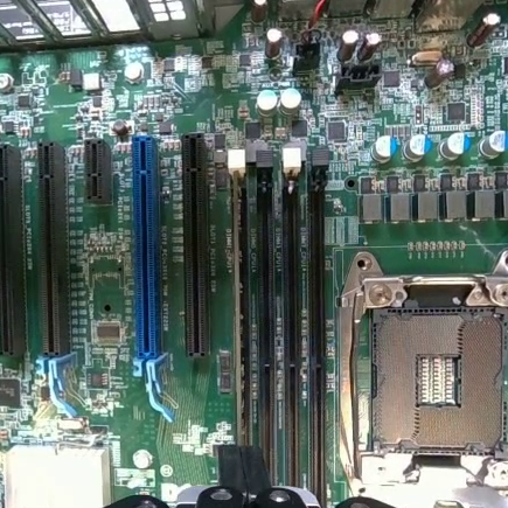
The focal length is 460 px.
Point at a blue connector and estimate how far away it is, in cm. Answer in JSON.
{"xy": [55, 368], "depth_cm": 18.6}
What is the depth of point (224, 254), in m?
0.193
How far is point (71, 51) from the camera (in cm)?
19.8
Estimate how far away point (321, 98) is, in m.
0.186
